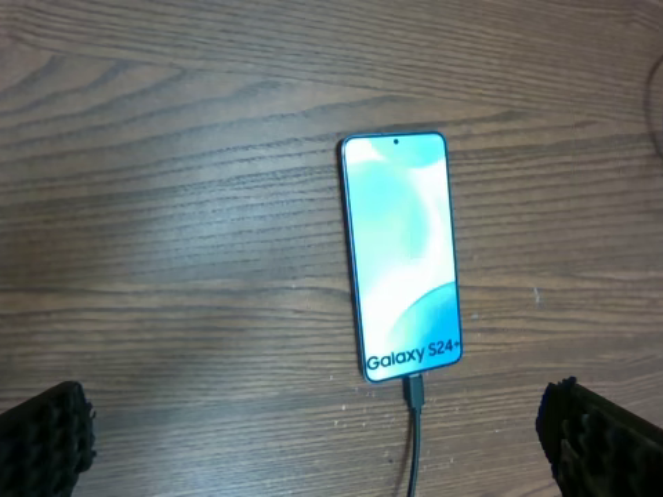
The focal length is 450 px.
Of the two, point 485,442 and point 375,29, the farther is point 485,442.
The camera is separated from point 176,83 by 0.244 meters.
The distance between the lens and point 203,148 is 0.251 meters.
